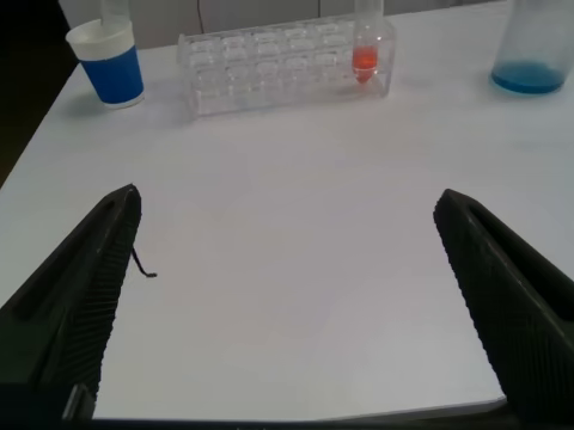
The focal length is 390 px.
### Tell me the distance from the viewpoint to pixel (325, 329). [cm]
26.5 cm

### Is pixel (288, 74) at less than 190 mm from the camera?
Nope

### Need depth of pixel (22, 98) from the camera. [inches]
82.3 in

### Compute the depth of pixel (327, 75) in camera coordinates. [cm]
44.7 cm

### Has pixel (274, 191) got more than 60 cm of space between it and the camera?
Nope

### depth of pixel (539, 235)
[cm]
31.3 cm

